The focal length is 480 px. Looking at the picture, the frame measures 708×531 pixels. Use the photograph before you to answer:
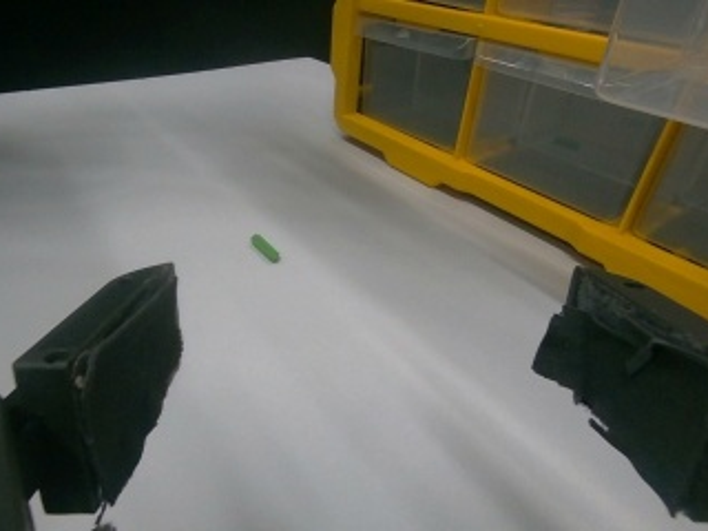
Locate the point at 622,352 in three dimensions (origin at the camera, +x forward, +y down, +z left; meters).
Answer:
(0.083, 0.014, -0.044)

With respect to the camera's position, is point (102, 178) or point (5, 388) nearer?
point (5, 388)

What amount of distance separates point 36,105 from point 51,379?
1.793 feet

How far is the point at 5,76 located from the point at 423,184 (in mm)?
470

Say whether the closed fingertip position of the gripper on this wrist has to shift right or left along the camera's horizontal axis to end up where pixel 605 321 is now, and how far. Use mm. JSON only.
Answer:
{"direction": "right", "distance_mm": 42}

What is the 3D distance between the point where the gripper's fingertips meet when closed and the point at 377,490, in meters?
0.093

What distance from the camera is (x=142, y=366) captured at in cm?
7.9

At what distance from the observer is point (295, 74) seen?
61.6 cm

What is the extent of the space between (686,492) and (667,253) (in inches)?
9.13

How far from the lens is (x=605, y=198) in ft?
0.943

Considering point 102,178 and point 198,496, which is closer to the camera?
point 198,496

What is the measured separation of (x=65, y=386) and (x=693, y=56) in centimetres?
18.5

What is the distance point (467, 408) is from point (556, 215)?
6.02 inches

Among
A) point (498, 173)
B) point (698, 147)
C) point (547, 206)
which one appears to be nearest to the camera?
point (698, 147)

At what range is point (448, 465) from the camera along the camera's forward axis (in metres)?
0.181

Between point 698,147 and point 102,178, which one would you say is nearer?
point 698,147

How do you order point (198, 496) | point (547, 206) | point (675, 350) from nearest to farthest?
point (675, 350)
point (198, 496)
point (547, 206)

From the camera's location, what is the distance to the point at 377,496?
0.169 metres

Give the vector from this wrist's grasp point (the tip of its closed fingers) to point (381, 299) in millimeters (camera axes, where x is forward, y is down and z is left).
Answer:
(145, 12, -14)

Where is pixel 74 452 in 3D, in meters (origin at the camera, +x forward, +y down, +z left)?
(0.064, 0.026, 0.039)

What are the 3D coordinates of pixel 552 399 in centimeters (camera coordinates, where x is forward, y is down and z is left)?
(21.1, 5.7, -8.4)

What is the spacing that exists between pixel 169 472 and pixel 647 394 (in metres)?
0.155

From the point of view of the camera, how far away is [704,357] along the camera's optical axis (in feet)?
0.230

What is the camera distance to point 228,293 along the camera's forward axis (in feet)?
0.833

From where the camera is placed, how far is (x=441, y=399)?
0.206 metres

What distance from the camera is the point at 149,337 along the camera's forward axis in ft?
0.265

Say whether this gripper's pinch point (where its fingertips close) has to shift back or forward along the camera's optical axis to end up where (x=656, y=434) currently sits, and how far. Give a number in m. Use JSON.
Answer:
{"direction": "back", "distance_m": 0.036}
